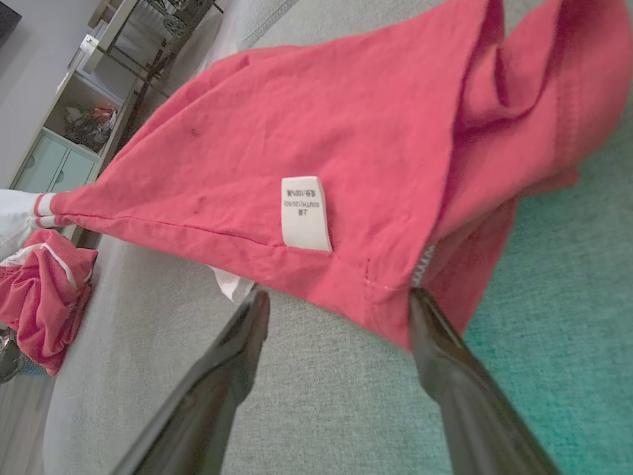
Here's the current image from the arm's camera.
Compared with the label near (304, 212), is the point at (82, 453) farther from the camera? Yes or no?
yes
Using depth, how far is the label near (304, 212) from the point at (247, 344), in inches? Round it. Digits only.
3
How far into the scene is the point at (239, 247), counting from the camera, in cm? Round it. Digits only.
18
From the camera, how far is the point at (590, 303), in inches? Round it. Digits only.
4
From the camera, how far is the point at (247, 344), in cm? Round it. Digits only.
9
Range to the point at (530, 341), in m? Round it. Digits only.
0.10
